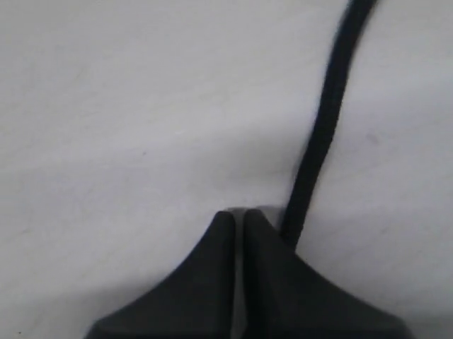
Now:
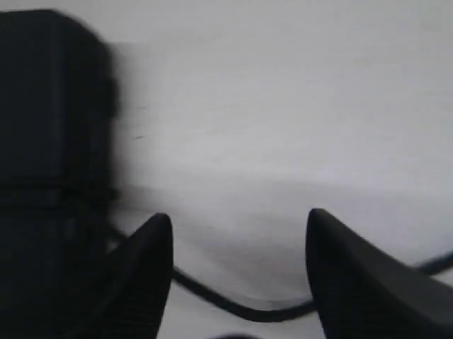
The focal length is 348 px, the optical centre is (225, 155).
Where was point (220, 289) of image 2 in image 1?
out of view
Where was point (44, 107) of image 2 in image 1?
out of view
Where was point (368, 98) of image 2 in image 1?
[230, 151]
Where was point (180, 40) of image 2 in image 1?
out of view
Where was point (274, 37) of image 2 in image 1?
[45, 89]
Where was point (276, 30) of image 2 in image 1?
[45, 77]
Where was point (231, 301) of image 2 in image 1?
out of view
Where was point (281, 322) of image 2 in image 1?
out of view
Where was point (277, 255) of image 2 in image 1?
out of view
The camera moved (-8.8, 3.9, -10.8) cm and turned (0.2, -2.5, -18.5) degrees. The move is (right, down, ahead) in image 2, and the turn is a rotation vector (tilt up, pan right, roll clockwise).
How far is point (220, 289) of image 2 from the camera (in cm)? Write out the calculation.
Match in image 1: out of view, so can't triangulate
Depth ≈ 24.3 cm
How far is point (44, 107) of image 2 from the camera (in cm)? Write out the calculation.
Match in image 1: out of view, so can't triangulate
Depth ≈ 20.3 cm
